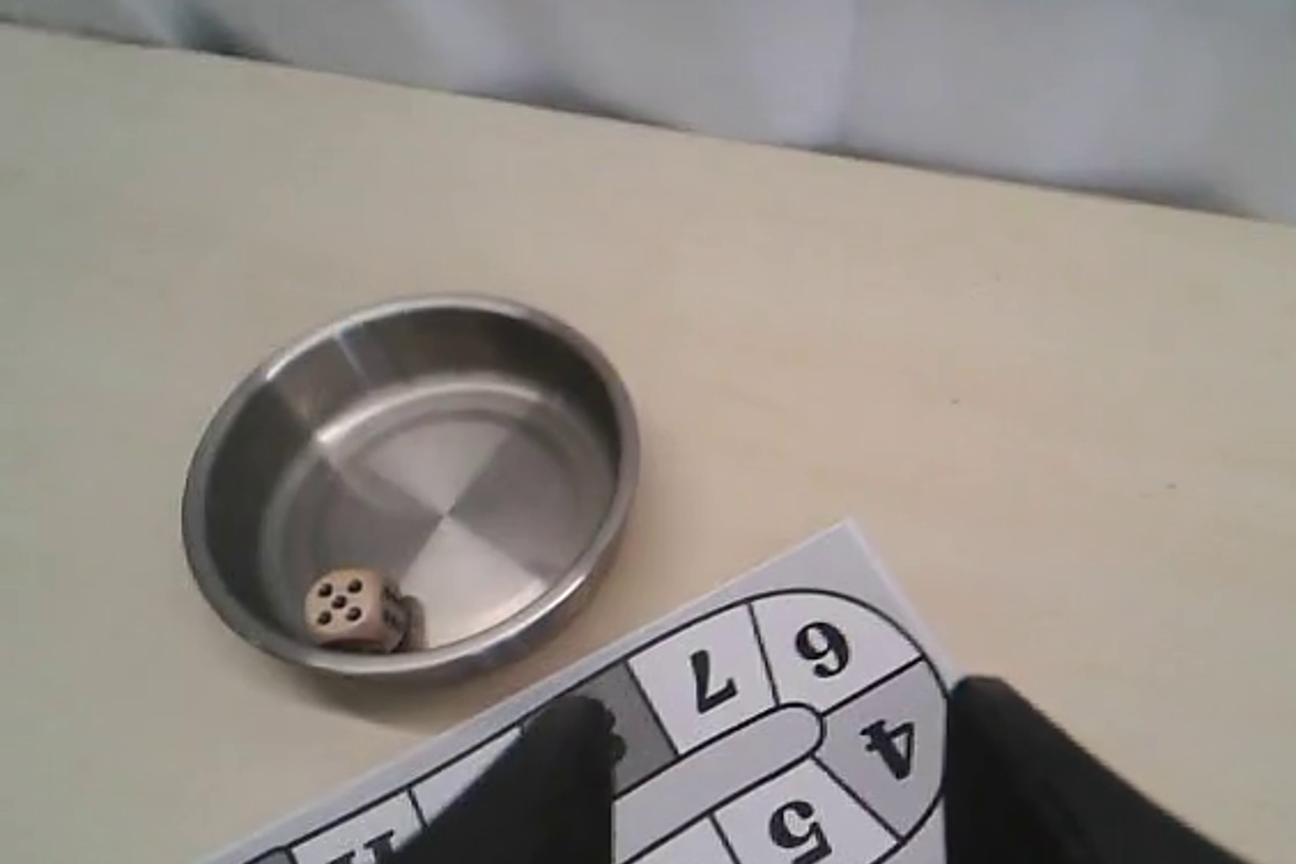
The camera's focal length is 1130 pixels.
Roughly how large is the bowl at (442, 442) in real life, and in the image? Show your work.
Real size ~ 18.0 cm
Edge pixels: (184, 489), (635, 489)
Apparent size = 635 - 184 = 451 px
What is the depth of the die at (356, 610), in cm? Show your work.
Real size ~ 3.8 cm
Edge pixels: (304, 610), (407, 610)
Apparent size = 407 - 304 = 103 px
Distance = focal length * real size / apparent size = 1130 * 3.8 / 103 = 41.7 cm
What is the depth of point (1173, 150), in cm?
53.6
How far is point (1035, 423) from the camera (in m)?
0.490
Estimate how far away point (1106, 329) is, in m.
0.515
